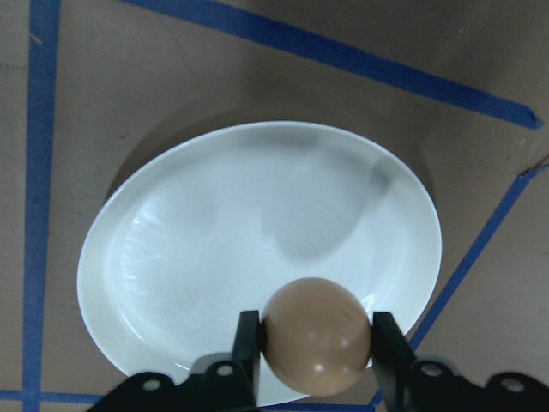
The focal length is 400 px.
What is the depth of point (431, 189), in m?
0.212
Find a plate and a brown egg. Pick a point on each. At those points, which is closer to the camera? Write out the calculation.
Plate: pixel (252, 208), depth ≈ 19.5 cm
Brown egg: pixel (317, 324), depth ≈ 13.7 cm
Comparison: 13.7 < 19.5
Closer: brown egg
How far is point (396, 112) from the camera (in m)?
0.187
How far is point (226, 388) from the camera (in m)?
0.098
